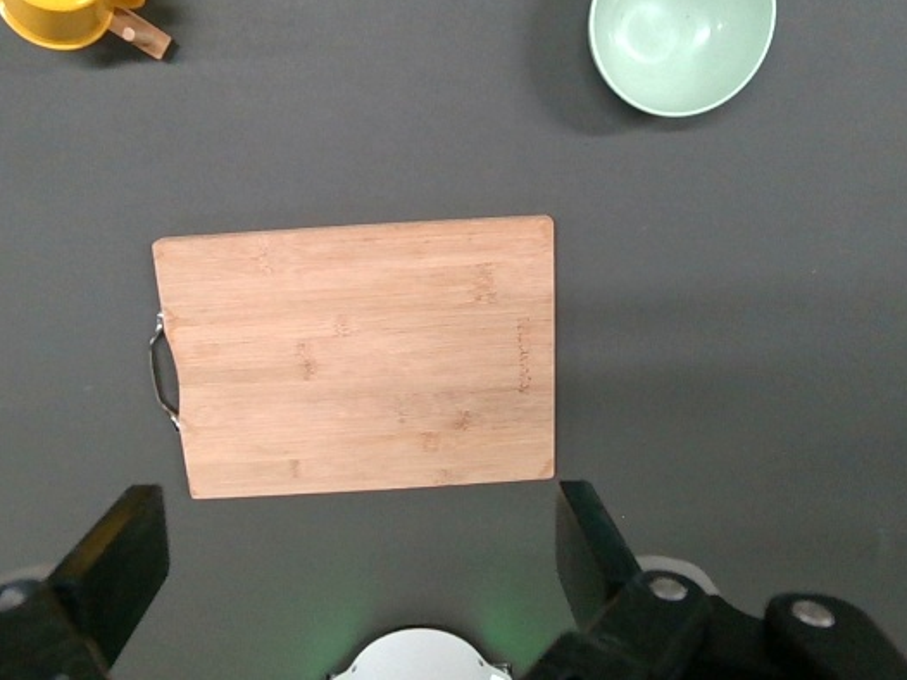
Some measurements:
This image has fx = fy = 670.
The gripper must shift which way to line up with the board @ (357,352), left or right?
For the board @ (357,352), it's left.
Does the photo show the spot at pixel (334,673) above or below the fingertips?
In the photo, the spot at pixel (334,673) is below the fingertips.
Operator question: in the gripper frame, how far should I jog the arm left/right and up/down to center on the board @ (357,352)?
The gripper should go 3.1 cm left and 4.2 cm down.
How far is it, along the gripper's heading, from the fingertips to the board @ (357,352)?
40.6 cm.
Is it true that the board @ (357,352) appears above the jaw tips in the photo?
Yes.
